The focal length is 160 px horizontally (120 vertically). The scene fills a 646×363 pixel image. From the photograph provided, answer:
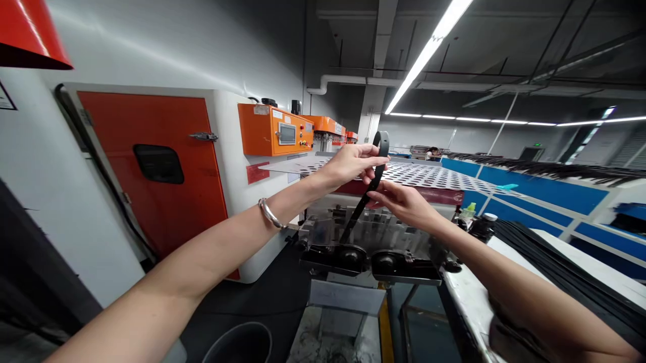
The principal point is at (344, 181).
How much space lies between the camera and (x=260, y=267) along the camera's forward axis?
118.9 centimetres

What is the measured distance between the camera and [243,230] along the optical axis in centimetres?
18.1

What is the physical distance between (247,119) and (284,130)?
0.175 metres

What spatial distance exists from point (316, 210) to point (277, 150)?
625 mm

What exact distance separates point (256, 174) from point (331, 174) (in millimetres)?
938

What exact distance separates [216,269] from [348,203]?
25.5 centimetres

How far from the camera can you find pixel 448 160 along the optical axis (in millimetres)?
3773

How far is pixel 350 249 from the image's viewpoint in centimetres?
37.3

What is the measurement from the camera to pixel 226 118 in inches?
29.55

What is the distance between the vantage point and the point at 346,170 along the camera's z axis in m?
0.210

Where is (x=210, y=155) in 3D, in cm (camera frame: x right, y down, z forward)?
(-66.6, -17.1, 80.6)

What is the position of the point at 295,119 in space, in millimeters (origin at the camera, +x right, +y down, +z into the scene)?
(-300, -505, 1007)

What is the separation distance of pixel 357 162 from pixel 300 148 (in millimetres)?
1024

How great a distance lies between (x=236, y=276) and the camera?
1.210 metres

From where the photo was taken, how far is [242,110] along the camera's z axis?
2.476 ft

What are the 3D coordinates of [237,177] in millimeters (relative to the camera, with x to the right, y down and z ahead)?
(-576, -25, 877)

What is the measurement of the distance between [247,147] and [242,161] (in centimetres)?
10.7

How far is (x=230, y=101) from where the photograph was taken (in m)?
0.732
